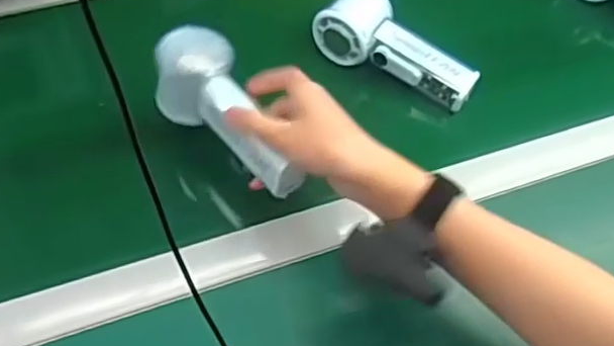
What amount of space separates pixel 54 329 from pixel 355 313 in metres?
0.207

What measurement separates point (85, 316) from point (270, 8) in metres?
0.517

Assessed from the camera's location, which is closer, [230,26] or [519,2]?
[519,2]

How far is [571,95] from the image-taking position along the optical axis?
0.777 m

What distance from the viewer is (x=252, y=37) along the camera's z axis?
87.4cm

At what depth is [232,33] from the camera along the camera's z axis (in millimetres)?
872

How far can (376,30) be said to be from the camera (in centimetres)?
62.7

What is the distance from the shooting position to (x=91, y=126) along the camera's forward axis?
2.610 feet

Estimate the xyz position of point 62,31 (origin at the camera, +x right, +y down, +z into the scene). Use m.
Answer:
(-0.258, -0.148, 0.725)

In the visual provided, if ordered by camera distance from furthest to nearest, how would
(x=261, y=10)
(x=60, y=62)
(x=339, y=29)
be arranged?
(x=261, y=10), (x=60, y=62), (x=339, y=29)

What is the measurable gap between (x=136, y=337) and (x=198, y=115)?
0.181m

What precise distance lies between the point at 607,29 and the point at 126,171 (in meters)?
0.579

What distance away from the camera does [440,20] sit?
0.823 meters

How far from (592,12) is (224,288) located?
52.2 cm

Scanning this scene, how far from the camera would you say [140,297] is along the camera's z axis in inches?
18.02

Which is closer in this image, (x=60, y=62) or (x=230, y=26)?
(x=60, y=62)

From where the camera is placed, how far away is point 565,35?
0.763 metres

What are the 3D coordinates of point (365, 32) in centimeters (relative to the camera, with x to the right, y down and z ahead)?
(5.3, -12.8, 62.0)

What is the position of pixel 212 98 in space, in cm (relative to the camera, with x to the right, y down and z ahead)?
(-7.3, -5.7, 52.9)

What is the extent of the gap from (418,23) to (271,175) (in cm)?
41.3

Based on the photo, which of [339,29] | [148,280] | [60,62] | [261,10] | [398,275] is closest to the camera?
[398,275]

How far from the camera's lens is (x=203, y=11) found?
862 millimetres

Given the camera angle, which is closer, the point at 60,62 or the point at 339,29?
the point at 339,29
